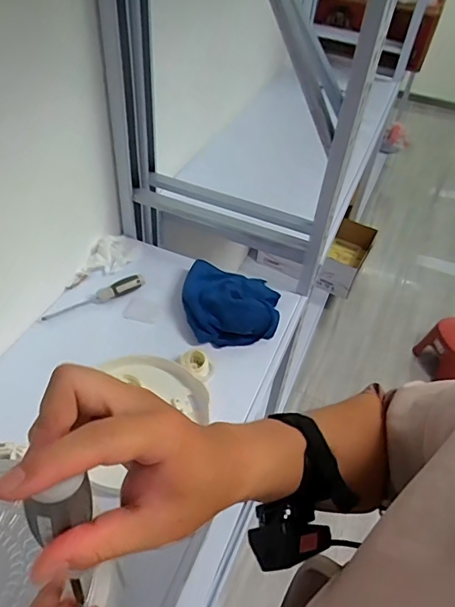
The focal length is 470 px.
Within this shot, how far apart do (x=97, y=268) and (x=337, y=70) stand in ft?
5.187

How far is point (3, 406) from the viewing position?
2.332ft

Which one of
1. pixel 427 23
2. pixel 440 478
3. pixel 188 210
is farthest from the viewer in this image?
pixel 427 23

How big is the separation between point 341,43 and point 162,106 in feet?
3.303

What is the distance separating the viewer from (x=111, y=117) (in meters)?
0.827

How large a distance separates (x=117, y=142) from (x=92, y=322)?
33.4cm

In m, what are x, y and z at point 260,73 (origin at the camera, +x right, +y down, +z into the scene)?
(0.066, -0.456, 0.931)

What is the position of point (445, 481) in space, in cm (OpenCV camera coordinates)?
(12.9, 10.5, 27.7)

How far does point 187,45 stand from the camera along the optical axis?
0.976 meters

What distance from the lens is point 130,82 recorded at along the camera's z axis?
80.8 cm

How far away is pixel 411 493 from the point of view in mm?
291

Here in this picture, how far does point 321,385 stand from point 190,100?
1300mm

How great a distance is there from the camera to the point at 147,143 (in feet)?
3.014

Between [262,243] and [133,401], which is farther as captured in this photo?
[262,243]

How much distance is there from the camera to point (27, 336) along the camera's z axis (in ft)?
2.574

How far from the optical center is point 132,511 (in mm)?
242

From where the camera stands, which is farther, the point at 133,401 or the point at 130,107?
the point at 130,107

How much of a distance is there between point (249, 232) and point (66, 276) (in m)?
0.358

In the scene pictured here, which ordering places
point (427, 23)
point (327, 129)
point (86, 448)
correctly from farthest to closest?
point (427, 23) → point (327, 129) → point (86, 448)

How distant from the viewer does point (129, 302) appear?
0.853 m

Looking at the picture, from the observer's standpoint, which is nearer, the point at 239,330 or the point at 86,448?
the point at 86,448

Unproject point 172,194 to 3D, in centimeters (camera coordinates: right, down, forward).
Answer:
(-11.2, -22.3, 95.9)

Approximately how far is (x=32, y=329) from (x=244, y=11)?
2.032 feet
